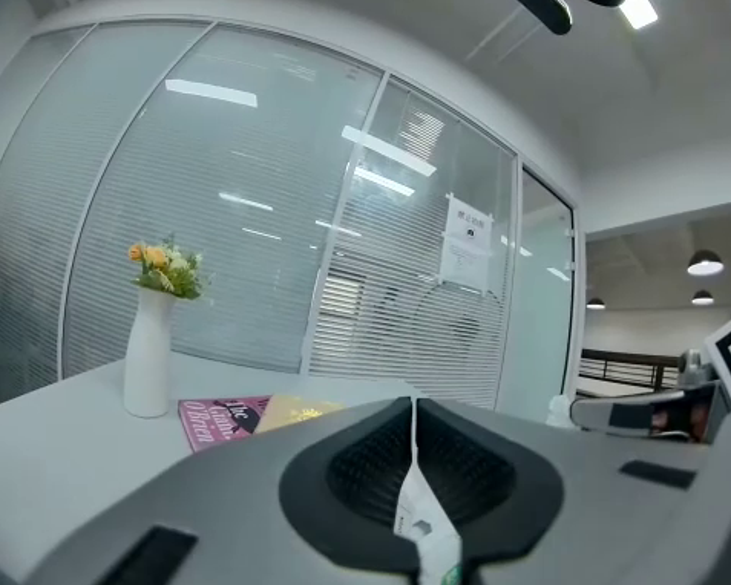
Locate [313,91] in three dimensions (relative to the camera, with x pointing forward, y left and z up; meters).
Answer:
(0.945, 0.305, 0.995)

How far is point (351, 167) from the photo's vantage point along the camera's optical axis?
0.98 m

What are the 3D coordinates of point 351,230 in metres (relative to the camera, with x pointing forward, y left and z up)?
(0.977, 0.063, 0.264)

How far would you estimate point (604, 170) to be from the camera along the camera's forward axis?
1390mm

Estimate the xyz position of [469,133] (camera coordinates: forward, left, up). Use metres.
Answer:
(1.222, -0.643, 1.053)

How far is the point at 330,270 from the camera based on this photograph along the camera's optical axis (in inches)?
37.24

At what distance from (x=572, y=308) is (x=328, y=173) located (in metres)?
2.15

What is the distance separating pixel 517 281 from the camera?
126.5 cm

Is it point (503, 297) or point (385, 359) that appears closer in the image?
point (385, 359)

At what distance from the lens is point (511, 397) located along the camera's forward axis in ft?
4.17

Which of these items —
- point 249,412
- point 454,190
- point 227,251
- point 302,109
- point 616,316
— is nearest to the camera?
point 249,412

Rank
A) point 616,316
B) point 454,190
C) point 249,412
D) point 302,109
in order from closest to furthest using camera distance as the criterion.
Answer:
point 249,412, point 302,109, point 454,190, point 616,316

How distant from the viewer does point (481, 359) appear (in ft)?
3.78

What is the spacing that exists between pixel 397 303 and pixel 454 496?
3.166 feet

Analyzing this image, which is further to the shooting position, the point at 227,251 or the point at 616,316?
the point at 616,316

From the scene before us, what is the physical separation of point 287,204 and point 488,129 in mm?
1426

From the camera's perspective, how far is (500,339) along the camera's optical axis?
120.2 cm

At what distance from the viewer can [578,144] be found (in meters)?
1.68

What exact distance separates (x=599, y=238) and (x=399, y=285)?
2218 mm

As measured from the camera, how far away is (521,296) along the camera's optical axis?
1.32 metres

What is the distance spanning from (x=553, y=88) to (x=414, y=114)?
1.99 meters

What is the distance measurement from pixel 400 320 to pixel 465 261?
1.581ft

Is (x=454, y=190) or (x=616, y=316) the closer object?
(x=454, y=190)
